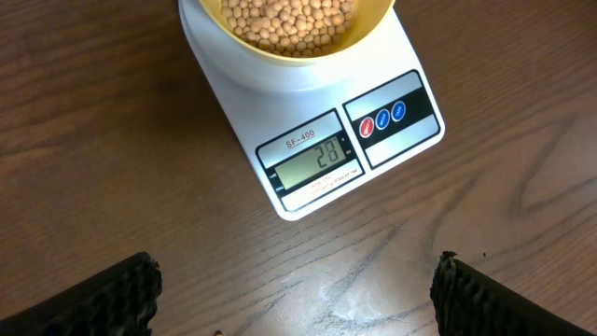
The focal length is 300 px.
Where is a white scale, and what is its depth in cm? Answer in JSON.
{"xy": [332, 119], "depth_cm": 22.6}
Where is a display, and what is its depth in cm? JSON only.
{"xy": [324, 155], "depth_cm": 22.7}
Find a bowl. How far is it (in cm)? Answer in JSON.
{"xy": [367, 23], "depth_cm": 17.9}
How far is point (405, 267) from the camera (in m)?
0.252
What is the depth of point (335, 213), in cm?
24.6
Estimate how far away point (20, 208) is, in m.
0.214
